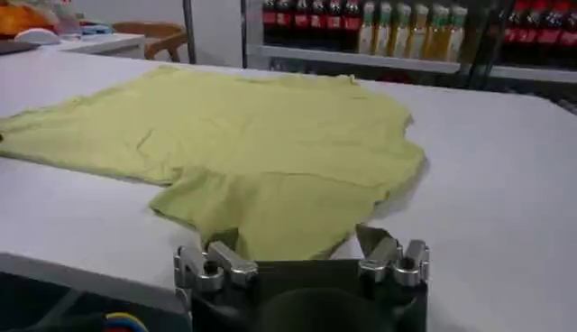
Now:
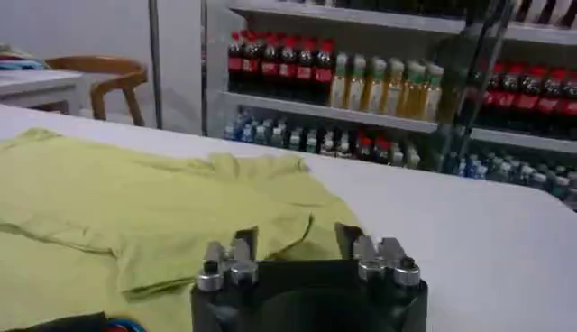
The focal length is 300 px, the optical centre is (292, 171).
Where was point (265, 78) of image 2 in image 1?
[298, 29]
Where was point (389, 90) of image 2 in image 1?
[414, 34]
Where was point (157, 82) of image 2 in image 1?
[190, 42]
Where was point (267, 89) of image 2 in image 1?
[300, 41]
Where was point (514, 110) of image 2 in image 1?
[536, 46]
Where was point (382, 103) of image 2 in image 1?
[408, 47]
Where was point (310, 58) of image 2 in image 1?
[339, 8]
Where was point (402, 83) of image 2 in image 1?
[426, 26]
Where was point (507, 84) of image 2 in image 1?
[530, 20]
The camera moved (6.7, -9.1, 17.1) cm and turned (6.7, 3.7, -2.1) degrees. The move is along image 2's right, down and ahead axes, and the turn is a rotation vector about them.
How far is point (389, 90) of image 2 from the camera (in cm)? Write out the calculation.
In image 1: (414, 34)
Lens distortion: small
With the camera's turn undone = (414, 34) rotated by (-6.7, -3.7, 2.1) degrees = (391, 81)
Shift in y = 81 - 90 = -9 px, too small to triangulate
Depth ≈ 114.4 cm
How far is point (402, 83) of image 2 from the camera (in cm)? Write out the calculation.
In image 1: (426, 26)
Lens distortion: small
With the camera's turn undone = (426, 26) rotated by (-6.7, -3.7, 2.1) degrees = (402, 74)
Shift in y = 74 - 83 = -9 px, too small to triangulate
Depth ≈ 114.8 cm
